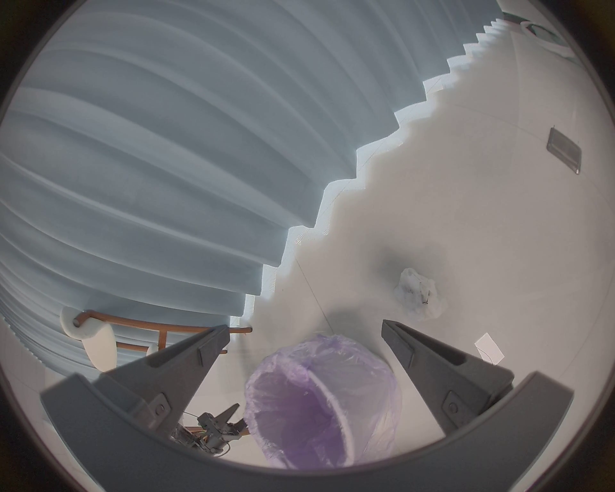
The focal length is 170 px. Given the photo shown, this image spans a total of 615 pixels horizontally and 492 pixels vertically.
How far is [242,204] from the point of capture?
496mm

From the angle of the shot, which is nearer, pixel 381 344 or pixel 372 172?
pixel 381 344

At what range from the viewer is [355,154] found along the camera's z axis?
1.712 ft

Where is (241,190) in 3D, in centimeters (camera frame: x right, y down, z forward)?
(-17.1, -14.8, 40.5)

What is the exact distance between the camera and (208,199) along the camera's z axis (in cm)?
43.4

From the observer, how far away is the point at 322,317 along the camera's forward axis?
18.35 inches

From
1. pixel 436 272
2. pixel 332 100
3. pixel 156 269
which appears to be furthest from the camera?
pixel 156 269

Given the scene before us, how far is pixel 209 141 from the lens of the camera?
1.001 feet

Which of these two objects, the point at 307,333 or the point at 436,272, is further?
the point at 307,333

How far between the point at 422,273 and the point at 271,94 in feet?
1.67

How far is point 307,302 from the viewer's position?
0.52 metres

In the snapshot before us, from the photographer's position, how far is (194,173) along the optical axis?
0.35 m

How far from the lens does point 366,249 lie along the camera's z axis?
0.43 m

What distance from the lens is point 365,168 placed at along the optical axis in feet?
1.63

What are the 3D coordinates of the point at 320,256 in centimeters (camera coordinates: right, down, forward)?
(4.3, 3.3, 54.0)

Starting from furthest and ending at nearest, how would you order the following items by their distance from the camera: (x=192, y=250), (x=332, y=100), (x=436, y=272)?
(x=192, y=250), (x=332, y=100), (x=436, y=272)

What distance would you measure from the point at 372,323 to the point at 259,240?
43.2 cm

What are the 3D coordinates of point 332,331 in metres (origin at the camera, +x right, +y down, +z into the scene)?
(0.072, 0.236, 0.428)

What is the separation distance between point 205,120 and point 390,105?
0.51 metres

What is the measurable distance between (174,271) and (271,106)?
1.830 feet

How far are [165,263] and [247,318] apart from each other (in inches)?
18.31

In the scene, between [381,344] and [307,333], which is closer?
[381,344]

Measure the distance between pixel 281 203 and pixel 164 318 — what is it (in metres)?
0.76
